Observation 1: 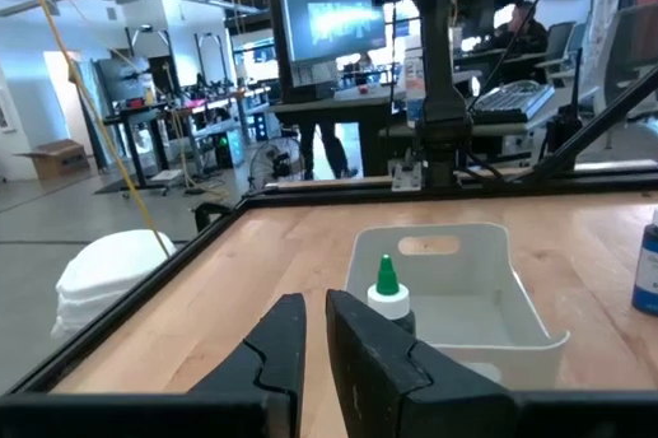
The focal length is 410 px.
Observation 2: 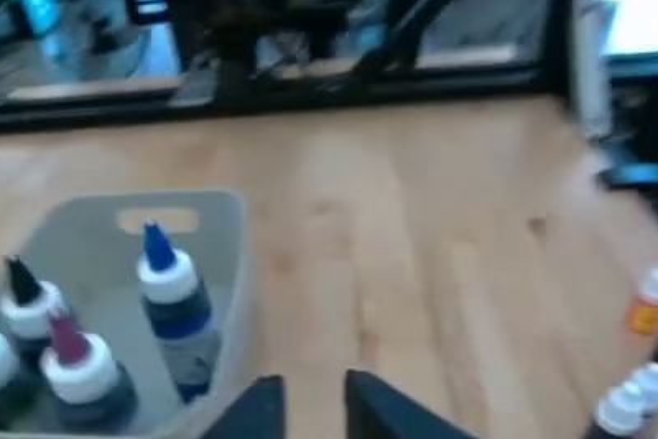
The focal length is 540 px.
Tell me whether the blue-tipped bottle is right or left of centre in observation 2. left
